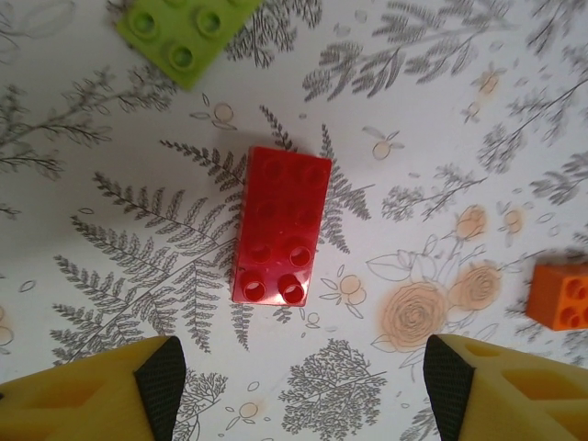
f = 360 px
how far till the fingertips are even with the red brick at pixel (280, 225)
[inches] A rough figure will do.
2 in
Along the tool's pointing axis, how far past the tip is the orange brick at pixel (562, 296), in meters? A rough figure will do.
0.08 m
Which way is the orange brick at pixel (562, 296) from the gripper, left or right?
right
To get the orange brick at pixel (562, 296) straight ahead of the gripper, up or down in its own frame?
down
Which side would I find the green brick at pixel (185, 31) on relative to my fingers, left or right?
left
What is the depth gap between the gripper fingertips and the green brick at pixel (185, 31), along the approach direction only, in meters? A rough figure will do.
0.08 m
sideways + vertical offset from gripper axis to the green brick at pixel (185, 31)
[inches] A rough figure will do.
left by 2 in and up by 3 in
